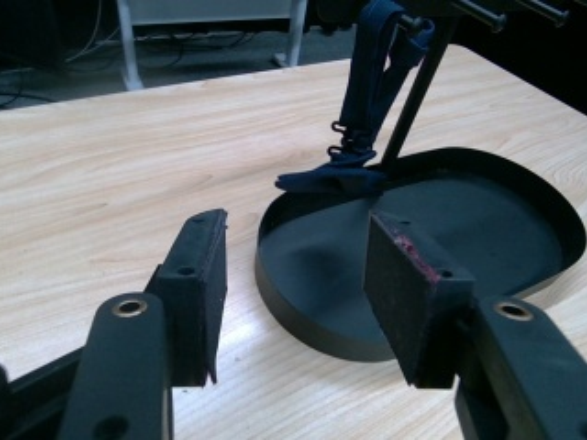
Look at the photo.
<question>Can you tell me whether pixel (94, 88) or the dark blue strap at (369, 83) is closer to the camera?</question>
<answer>The dark blue strap at (369, 83)</answer>
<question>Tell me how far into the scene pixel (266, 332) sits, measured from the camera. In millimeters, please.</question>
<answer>Roughly 275 millimeters</answer>
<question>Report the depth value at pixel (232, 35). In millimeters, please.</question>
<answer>Roughly 2069 millimeters</answer>
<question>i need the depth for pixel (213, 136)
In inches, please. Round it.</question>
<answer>Roughly 16 inches</answer>
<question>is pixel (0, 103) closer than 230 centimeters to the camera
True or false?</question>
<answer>True</answer>
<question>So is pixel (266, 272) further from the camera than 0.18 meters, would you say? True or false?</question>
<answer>True</answer>
